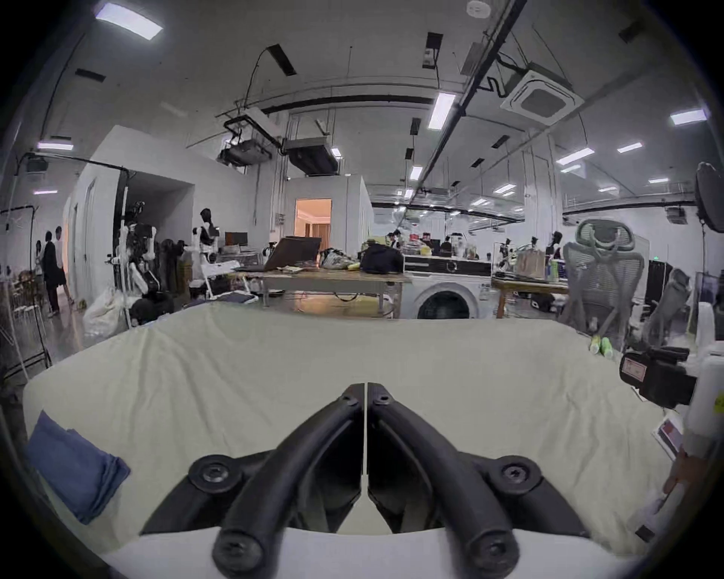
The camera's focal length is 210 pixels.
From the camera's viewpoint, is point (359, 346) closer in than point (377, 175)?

yes

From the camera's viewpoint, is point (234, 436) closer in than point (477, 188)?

yes

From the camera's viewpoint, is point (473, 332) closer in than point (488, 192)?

yes

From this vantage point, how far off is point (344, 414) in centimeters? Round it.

The depth of point (344, 414) is 8 cm.

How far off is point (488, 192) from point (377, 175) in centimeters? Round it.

distance from point (377, 175) to point (488, 192) is roughly 437 cm

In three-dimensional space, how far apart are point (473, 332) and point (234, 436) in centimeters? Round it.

Point (234, 436) lies at a distance from point (473, 332) of about 84 cm.

